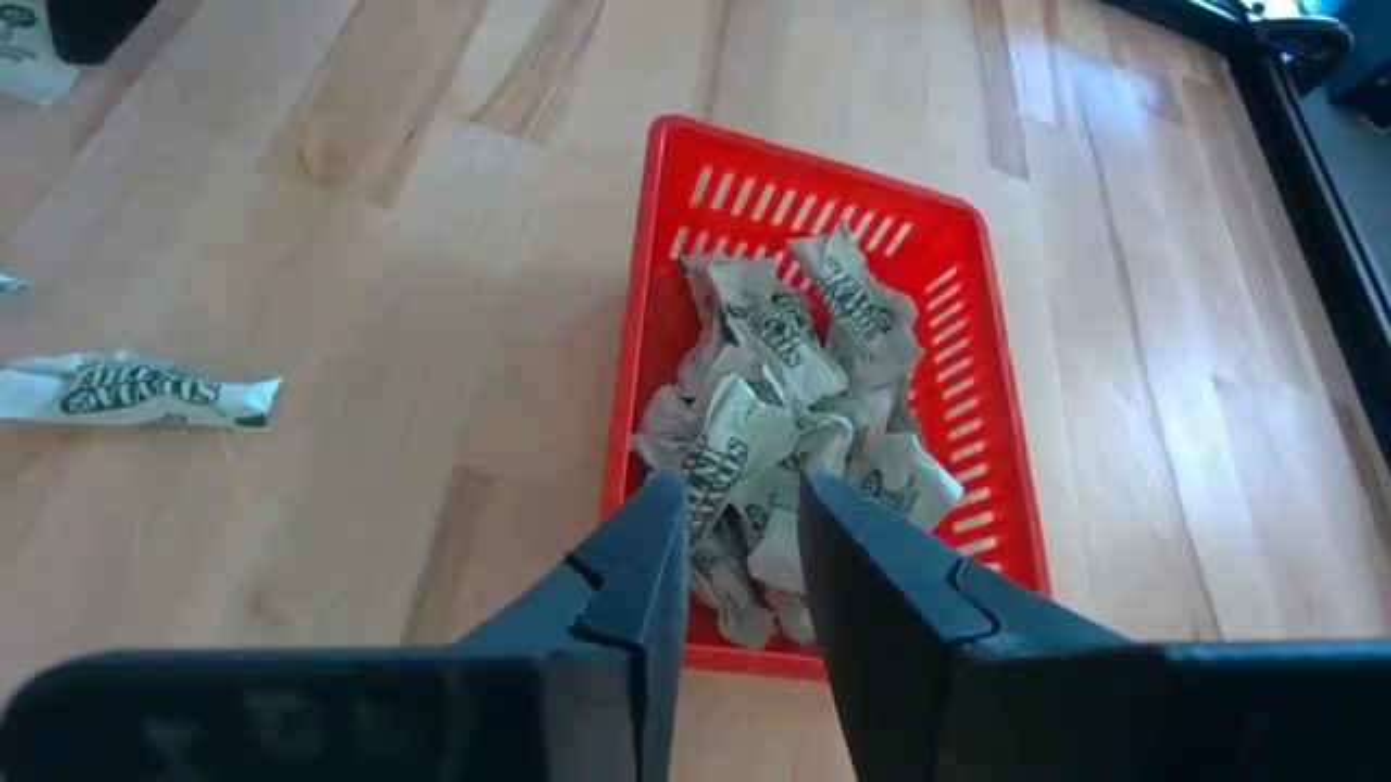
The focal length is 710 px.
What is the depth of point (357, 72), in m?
0.25
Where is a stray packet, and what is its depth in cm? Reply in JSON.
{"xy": [83, 389], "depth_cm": 16.8}
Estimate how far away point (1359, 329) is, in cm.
35.4
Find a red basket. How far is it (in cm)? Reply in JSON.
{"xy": [742, 194], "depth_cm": 22.4}
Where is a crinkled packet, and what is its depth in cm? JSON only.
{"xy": [872, 339], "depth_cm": 22.1}
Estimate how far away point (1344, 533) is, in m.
0.30
